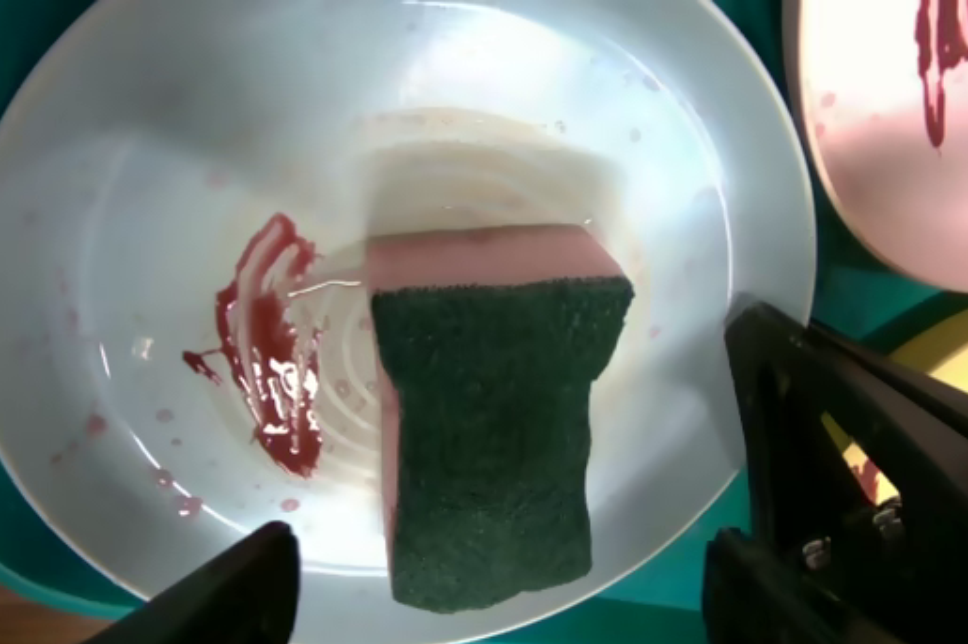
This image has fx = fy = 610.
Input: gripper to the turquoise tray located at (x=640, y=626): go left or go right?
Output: right
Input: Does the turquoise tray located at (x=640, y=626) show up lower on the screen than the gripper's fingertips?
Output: Yes.
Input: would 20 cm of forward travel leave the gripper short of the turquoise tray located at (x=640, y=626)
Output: No.
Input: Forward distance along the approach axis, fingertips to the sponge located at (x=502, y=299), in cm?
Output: 4.2
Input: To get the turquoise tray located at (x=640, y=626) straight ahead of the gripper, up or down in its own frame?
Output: down
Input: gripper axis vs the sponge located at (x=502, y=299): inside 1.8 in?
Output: Yes.
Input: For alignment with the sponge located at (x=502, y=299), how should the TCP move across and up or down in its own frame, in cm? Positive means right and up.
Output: 0.1, 2.6
